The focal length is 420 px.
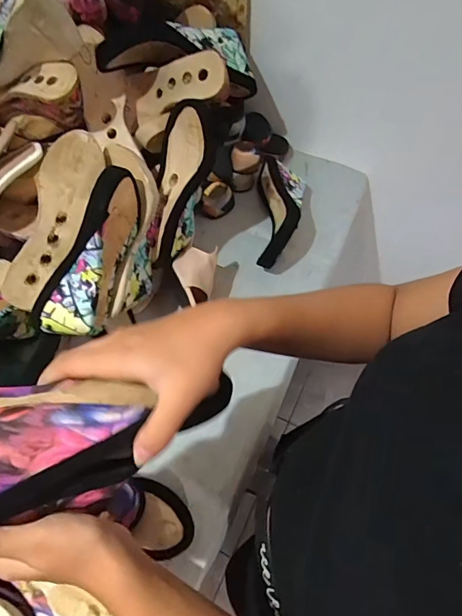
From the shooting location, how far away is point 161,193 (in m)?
0.58

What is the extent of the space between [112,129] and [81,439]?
19.60 inches

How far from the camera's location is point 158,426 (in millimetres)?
266

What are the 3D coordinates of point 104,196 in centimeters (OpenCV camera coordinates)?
(-15.0, -13.3, 49.6)

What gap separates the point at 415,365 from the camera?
34.9cm

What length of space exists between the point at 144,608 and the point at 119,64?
0.65 metres

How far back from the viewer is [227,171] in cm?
73.7

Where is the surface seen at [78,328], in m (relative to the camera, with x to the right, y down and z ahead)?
(-0.186, 0.025, 0.513)

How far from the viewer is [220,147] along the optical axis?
73.3 cm

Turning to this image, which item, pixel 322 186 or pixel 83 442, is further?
pixel 322 186

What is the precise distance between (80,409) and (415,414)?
0.27 m

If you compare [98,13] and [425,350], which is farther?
[98,13]

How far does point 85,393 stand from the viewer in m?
0.28

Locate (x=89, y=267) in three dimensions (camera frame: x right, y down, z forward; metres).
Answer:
(-0.167, -0.049, 0.496)

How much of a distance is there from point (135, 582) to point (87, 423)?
0.385 feet

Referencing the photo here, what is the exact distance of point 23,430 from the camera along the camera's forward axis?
0.849 ft

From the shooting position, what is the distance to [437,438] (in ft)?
1.12

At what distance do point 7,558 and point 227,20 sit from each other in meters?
0.76

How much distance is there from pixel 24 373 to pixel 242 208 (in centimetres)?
44.1

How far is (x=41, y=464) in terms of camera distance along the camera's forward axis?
26.8 centimetres

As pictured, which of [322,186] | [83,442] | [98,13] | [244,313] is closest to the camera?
[83,442]

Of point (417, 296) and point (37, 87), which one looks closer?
point (417, 296)

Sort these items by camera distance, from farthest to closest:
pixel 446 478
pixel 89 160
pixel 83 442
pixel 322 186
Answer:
pixel 322 186 > pixel 89 160 > pixel 446 478 > pixel 83 442
